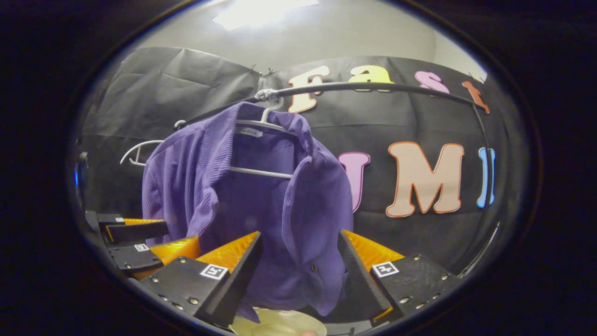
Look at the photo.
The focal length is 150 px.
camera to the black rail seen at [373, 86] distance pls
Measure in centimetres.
Its depth is about 19.7 centimetres.

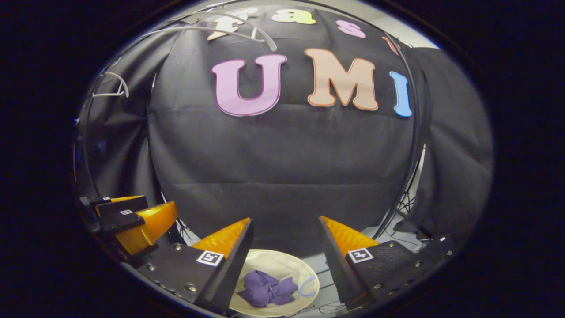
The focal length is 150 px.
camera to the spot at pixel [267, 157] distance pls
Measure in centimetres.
Its depth is about 51.8 centimetres.

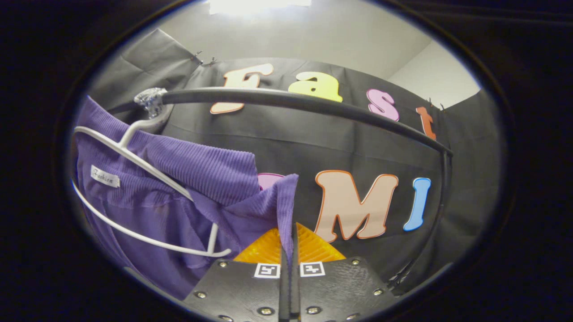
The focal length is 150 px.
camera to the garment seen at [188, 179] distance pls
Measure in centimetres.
Its depth is about 12.8 centimetres.

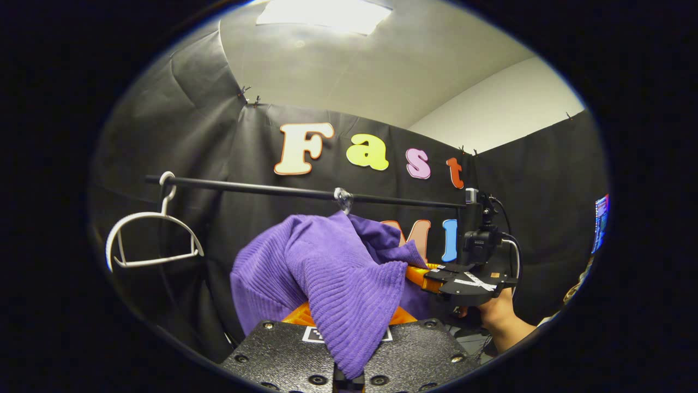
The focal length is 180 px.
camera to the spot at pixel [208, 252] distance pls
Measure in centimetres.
Its depth is about 47.4 centimetres.

